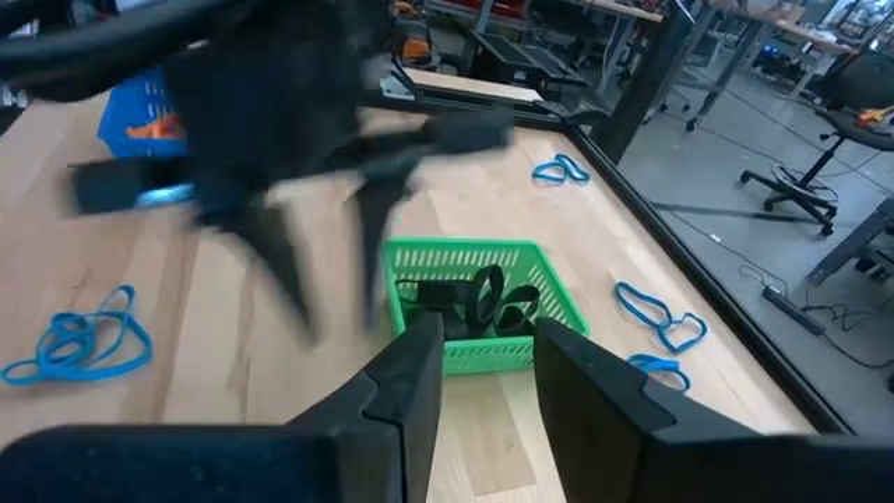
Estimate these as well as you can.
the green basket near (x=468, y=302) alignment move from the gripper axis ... right 0.5 centimeters; down 11.8 centimeters
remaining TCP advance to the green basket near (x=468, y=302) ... 24.9 centimeters
